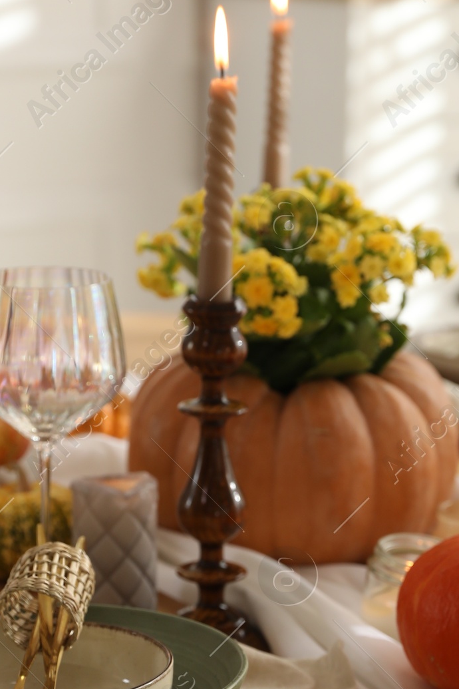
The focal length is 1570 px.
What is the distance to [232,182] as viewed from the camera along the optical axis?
1.07 metres

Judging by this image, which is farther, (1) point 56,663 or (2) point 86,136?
(2) point 86,136

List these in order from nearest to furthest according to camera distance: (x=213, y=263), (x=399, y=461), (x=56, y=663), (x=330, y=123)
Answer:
(x=56, y=663) → (x=213, y=263) → (x=399, y=461) → (x=330, y=123)

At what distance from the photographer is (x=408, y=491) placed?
1.31 meters

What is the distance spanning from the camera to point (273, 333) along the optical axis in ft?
4.10

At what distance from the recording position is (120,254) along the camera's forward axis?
4.09 metres

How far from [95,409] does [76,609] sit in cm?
21

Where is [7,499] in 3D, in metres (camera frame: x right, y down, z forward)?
(-0.18, 0.13, 1.28)

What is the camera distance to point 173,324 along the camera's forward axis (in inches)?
84.9

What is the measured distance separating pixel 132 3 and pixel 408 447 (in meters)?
2.91

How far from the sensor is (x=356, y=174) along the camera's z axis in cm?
383

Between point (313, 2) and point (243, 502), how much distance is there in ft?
9.27

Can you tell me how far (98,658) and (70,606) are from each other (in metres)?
0.08

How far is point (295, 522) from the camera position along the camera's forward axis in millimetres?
1276

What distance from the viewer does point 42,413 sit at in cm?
108

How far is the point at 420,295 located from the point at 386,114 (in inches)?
19.7

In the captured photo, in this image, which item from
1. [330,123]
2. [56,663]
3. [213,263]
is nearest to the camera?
[56,663]

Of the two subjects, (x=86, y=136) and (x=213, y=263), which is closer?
(x=213, y=263)

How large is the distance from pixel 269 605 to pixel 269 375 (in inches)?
9.2

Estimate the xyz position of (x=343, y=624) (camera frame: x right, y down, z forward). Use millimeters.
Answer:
(81, 198, 1114)

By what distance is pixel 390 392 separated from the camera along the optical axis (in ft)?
4.29

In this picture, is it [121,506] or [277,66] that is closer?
[121,506]

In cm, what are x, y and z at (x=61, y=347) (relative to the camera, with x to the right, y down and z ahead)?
(-11, 0, 105)
